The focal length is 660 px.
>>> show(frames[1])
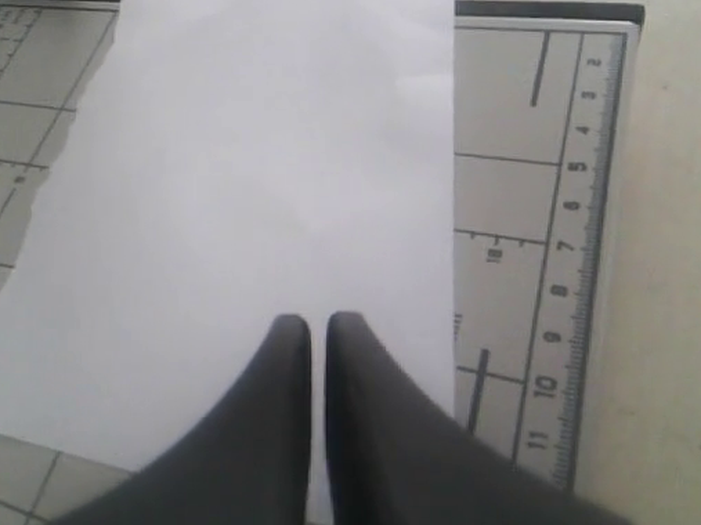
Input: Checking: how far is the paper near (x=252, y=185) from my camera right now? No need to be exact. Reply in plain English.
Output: I'd estimate 17 centimeters.
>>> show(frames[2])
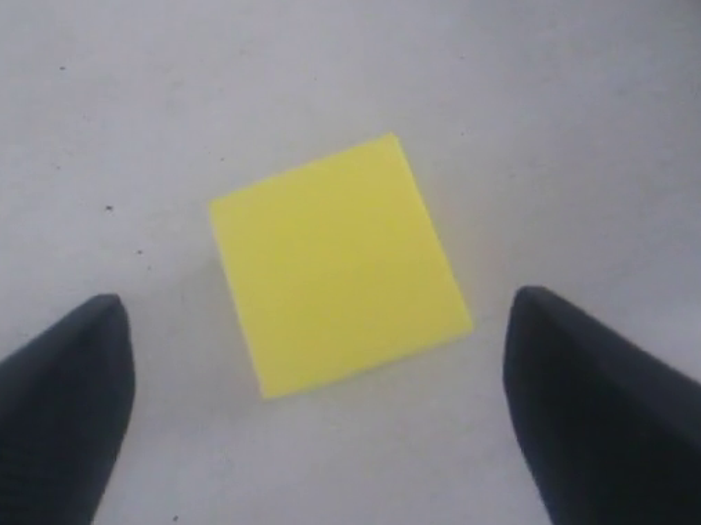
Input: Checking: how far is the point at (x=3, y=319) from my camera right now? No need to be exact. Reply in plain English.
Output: Approximately 26 centimeters.
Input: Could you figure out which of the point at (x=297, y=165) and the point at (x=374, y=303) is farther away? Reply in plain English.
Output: The point at (x=297, y=165), by depth.
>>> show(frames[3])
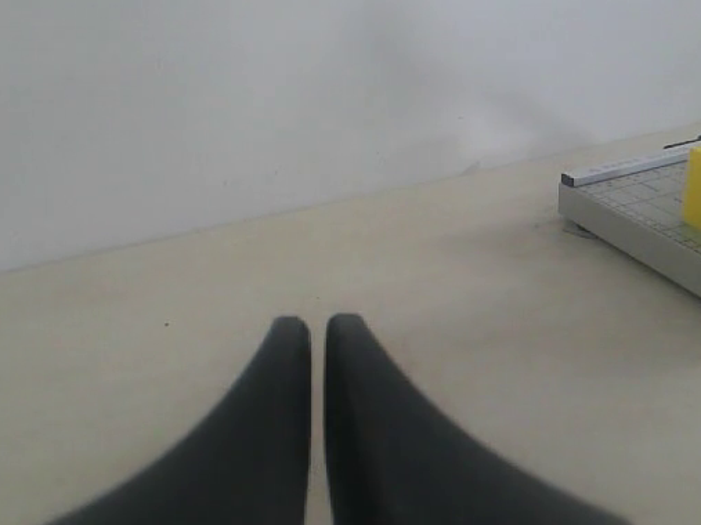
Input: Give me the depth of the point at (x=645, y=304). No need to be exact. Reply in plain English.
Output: It's roughly 51 centimeters from the lens.
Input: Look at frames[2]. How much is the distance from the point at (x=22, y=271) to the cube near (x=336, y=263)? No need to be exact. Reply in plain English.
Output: Around 15 centimeters, point to point.
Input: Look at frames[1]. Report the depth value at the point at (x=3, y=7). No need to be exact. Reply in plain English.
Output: 22 centimeters.
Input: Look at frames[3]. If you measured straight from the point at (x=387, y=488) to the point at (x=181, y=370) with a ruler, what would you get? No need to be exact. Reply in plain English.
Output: roughly 44 centimeters
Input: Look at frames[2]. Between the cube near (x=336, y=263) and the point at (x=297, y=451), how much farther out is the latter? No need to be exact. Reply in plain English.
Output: My estimate is 5 centimeters.
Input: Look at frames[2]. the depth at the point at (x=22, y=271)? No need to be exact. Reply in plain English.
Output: Maybe 27 centimeters.
